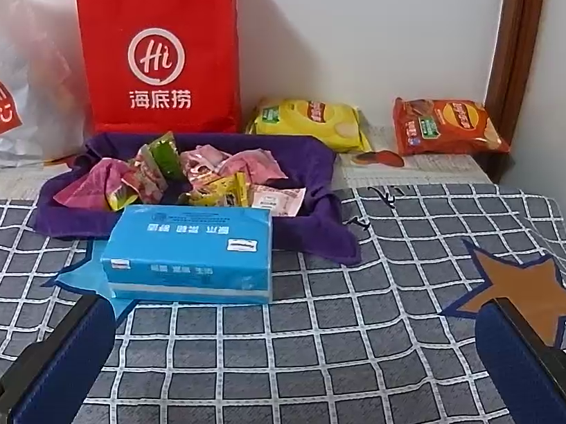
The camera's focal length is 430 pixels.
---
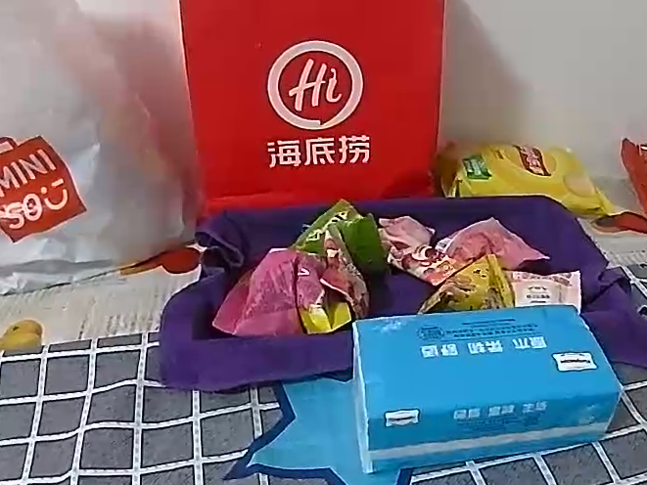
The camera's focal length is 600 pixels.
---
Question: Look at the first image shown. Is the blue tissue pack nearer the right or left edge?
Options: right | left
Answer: left

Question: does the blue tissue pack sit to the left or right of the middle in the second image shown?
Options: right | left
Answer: right

